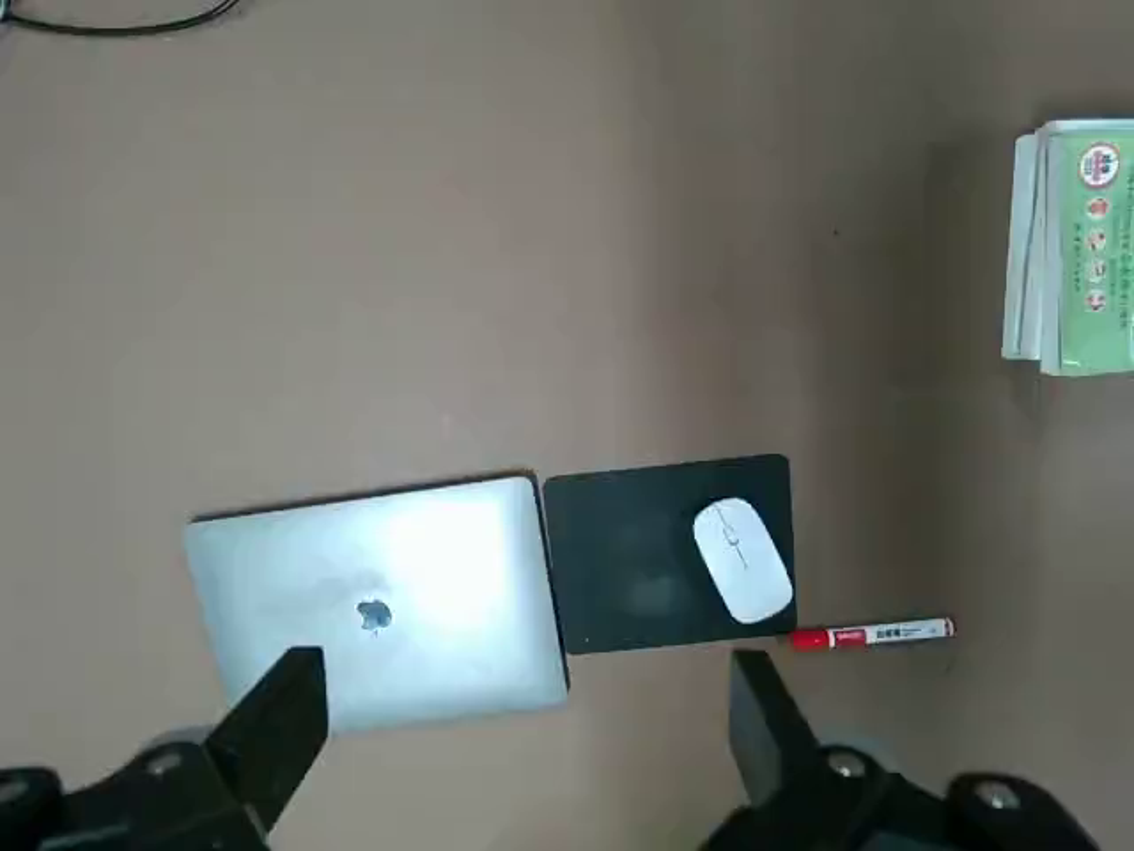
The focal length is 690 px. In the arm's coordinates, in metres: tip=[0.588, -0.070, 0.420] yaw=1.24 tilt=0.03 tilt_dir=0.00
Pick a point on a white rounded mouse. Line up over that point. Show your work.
White rounded mouse: pixel (734, 541)
Spot straight below the gripper: (563, 416)
Gap right in the picture: about 0.141 m
Gap up in the picture: about -0.102 m
Picture right, in the arm's axes = (cos(yaw), sin(yaw)) = (cos(1.24), sin(1.24)) = (0.325, 0.946)
Picture up, in the arm's axes = (-sin(yaw), cos(yaw)) = (-0.946, 0.325)
Move = gap right * picture right + gap up * picture up = 0.141 * (0.325, 0.946) + (-0.102) * (-0.946, 0.325) = (0.142, 0.100) m
New position = tip + move = (0.588, -0.070) + (0.142, 0.100) = (0.730, 0.030) m
Distance to move = sqrt(0.142^2 + 0.100^2) = 0.174 m
Lined up before moving (within 0.02 m)? 0.174 >= 0.02, so no
